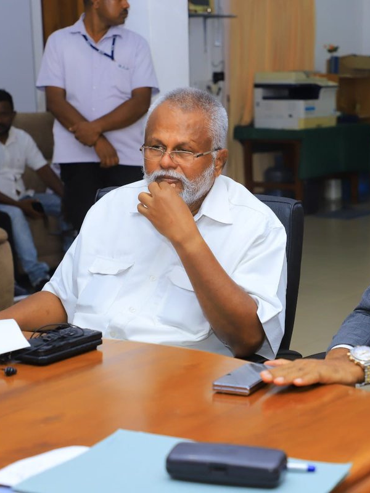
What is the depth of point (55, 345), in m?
1.56
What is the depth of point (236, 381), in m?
1.35
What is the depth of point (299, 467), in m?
1.03
